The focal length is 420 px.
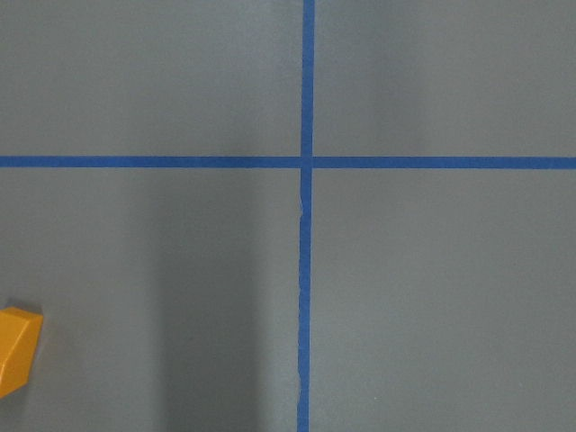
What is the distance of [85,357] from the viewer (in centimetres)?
36.4

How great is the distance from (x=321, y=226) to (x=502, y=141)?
0.553ft

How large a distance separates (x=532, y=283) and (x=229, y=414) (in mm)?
281

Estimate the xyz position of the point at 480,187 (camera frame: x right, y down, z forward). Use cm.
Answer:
(16.2, -2.3, 35.2)

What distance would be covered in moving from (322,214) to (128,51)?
0.726ft

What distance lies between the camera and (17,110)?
367 mm

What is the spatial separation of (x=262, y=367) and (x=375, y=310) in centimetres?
10.9

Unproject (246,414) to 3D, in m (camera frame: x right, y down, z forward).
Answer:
(-0.037, 0.172, 0.359)

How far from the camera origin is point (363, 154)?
356mm

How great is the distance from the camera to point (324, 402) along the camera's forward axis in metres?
0.36

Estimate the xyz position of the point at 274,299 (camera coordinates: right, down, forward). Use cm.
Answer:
(-1.2, 7.3, 35.8)

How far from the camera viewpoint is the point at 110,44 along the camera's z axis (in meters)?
0.36

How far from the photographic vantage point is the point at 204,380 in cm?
36.0

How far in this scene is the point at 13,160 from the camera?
367mm

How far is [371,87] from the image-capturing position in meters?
0.36

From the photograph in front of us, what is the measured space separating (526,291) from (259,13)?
1.078 feet

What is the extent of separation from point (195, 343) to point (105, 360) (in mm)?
81

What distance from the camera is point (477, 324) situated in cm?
35.2
